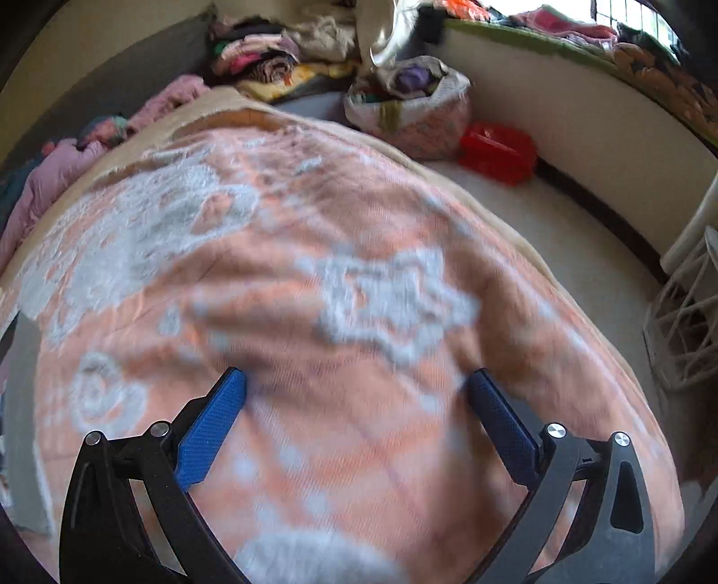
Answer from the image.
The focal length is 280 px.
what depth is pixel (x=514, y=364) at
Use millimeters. Roughly 88 mm.
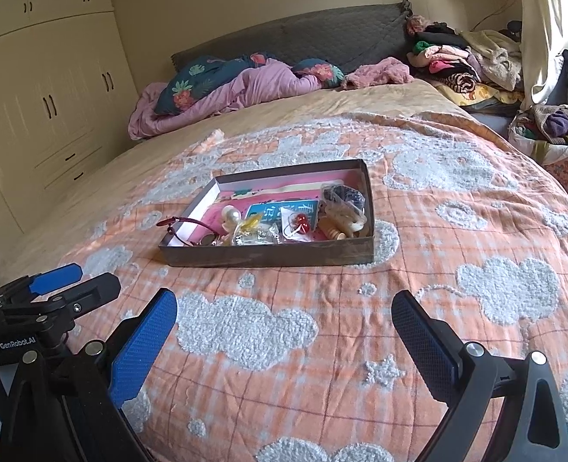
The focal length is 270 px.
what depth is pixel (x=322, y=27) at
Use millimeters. Roughly 1609 mm.
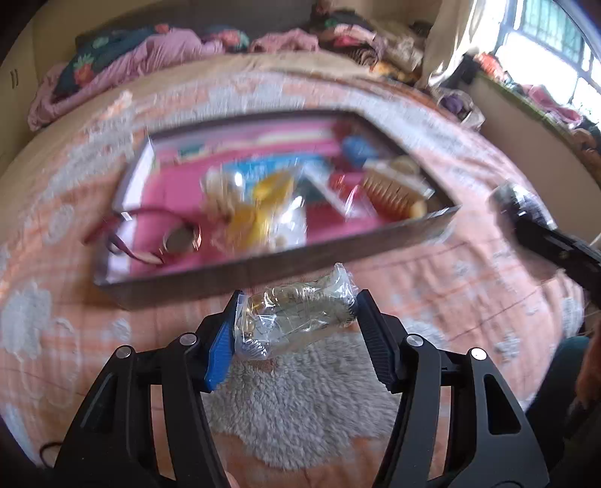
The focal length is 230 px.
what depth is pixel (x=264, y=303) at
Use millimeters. Roughly 98 mm.
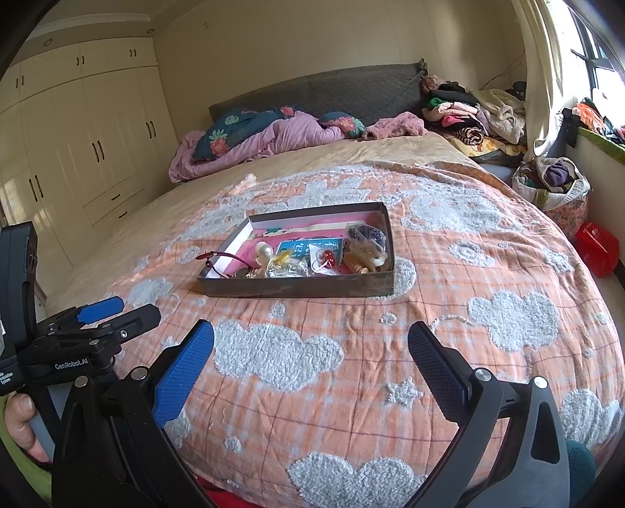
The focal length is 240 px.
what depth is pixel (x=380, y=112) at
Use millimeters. Roughly 1702 mm.
